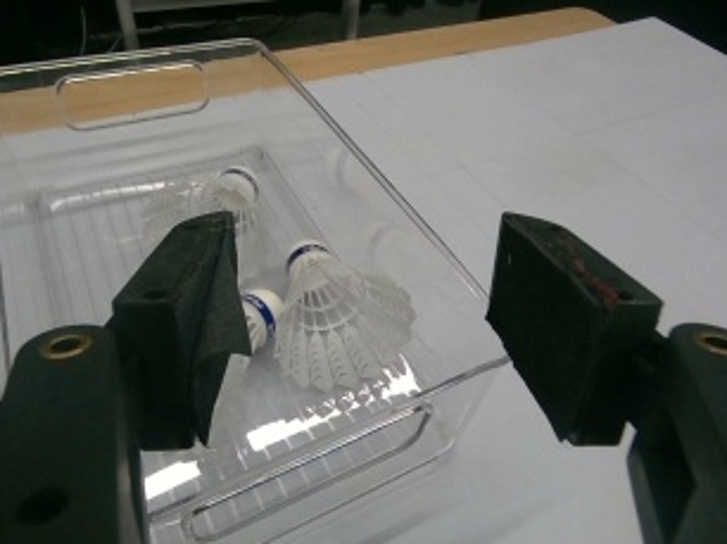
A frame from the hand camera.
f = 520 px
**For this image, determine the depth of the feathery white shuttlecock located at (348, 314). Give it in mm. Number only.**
264

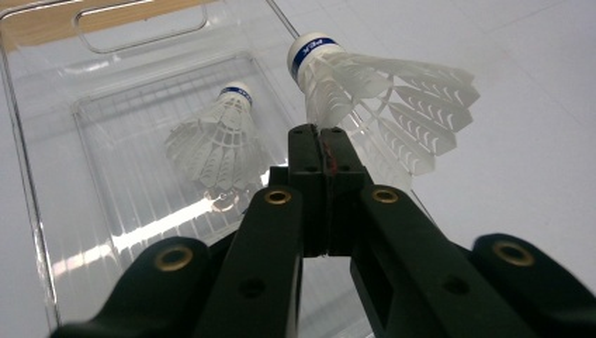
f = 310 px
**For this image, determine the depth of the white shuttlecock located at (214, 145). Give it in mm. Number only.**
224

